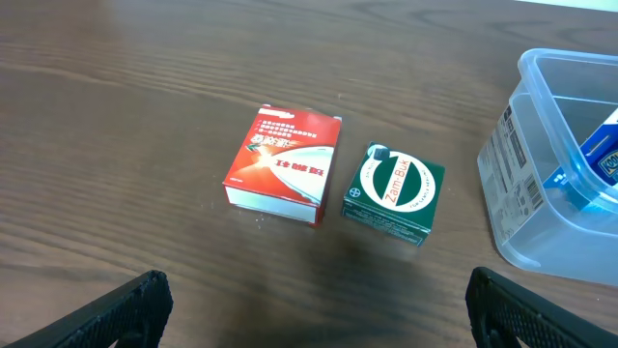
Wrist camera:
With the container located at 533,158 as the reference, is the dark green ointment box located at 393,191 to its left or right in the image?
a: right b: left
b
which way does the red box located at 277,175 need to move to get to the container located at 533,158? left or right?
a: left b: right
b
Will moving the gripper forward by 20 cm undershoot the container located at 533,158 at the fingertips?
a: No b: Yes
a
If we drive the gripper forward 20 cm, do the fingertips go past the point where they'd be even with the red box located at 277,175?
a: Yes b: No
a
